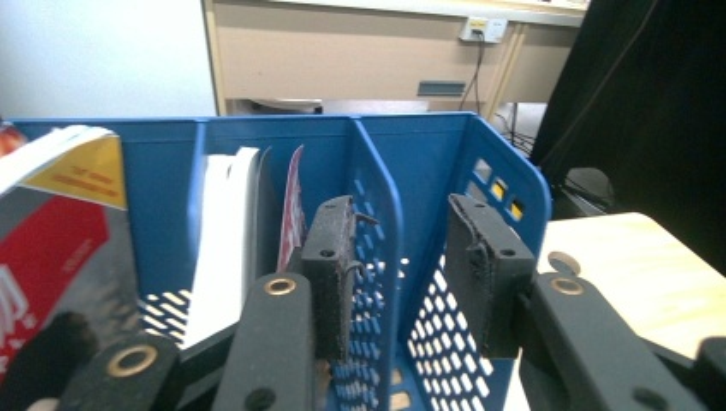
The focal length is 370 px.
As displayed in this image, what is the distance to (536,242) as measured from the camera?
198mm

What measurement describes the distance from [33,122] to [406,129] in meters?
0.190

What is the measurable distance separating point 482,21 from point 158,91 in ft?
3.974

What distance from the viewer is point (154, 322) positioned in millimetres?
277

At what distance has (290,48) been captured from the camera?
1.329 metres

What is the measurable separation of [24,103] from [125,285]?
55.55 inches

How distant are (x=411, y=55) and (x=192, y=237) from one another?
4.810 ft

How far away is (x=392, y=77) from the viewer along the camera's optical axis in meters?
1.499

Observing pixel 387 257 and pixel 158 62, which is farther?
pixel 158 62

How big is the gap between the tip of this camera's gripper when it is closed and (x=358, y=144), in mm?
105

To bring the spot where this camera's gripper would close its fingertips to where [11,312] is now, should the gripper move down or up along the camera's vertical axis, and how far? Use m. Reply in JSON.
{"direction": "down", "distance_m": 0.034}

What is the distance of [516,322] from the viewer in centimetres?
7.6

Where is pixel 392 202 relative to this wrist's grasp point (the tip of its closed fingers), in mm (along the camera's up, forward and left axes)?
(9, 51, -3)

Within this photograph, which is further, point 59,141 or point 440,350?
point 440,350

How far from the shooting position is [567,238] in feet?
1.925

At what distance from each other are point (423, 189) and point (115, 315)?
0.709 feet

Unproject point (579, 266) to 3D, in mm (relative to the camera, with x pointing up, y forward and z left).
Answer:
(-89, 542, -317)

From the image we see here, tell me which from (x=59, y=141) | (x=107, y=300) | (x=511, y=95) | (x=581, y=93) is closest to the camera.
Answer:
(x=59, y=141)

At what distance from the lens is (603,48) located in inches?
51.01

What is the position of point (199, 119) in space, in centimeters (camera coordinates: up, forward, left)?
(4.5, 19.2, 8.5)

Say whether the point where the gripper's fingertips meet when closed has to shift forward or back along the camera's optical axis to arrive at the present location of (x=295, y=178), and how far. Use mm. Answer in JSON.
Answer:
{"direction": "forward", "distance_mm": 94}

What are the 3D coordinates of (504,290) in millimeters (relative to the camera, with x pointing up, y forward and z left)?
(-17, 76, -29)

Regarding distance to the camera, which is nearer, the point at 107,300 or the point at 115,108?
the point at 107,300

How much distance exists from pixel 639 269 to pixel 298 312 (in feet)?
2.141

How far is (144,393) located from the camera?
5.1 centimetres

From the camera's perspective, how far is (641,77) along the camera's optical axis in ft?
4.401

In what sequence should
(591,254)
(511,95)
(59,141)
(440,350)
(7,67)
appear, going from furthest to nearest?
(511,95), (7,67), (591,254), (440,350), (59,141)
